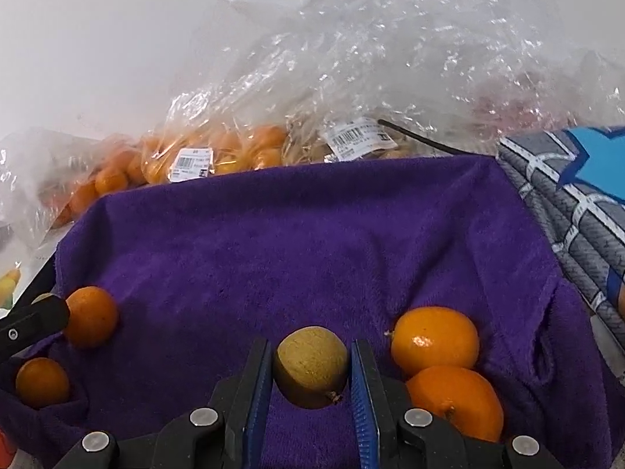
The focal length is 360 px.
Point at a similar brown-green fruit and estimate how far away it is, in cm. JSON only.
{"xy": [311, 366], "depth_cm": 10.7}
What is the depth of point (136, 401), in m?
0.159
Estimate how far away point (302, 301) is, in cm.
19.3
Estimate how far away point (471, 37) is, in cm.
27.5
